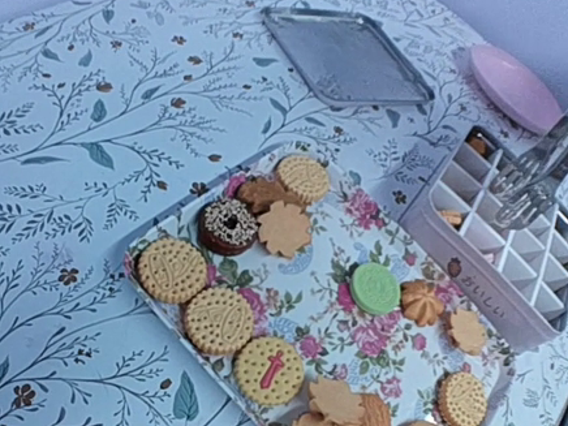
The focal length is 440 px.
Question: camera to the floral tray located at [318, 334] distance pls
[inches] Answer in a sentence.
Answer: Measured from the camera, the floral tray located at [318, 334] is 12.6 in away.

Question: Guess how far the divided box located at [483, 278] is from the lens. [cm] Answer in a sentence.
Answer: The distance between the lens and the divided box located at [483, 278] is 33.2 cm.

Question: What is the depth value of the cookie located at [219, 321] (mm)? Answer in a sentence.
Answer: Seen from the camera, the cookie located at [219, 321] lies at a depth of 298 mm.

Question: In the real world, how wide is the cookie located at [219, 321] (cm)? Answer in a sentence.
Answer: Side to side, the width of the cookie located at [219, 321] is about 4.9 cm.

